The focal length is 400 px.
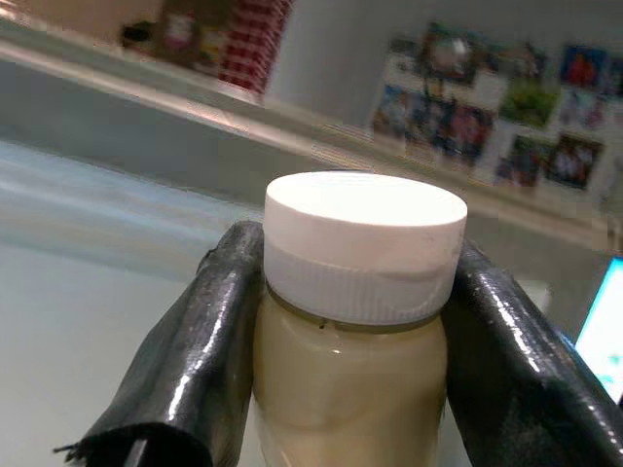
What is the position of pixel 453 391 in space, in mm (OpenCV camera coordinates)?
(27, 30, 73)

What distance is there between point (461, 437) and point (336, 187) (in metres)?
0.053

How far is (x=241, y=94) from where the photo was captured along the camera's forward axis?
135 mm

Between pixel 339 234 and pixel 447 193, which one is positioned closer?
pixel 339 234

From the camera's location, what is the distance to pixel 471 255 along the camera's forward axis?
0.075 meters

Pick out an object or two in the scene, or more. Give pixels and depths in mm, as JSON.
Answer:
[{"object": "bottle", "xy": [355, 292], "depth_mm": 60}]

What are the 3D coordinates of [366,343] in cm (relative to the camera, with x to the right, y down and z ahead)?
(0.9, 1.8, 6.2)

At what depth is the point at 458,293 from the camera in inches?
2.82

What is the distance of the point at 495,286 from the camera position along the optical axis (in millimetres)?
67

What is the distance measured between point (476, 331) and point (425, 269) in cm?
1.5

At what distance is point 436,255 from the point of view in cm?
6.2

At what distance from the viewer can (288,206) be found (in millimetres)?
62

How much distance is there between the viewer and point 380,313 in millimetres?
61

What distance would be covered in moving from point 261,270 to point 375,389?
0.094ft

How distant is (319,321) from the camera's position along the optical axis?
0.207ft
